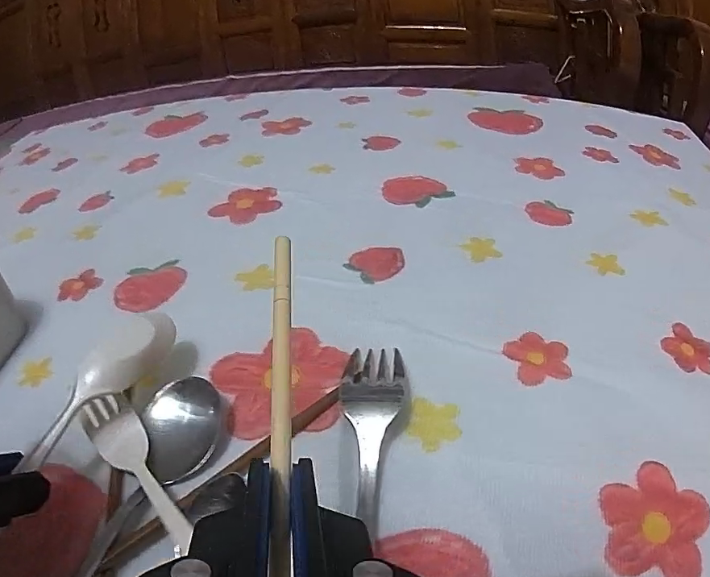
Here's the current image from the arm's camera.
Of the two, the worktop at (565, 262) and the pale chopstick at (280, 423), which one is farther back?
The worktop
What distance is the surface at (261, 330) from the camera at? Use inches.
10.1 inches
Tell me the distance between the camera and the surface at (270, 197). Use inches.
14.9 inches
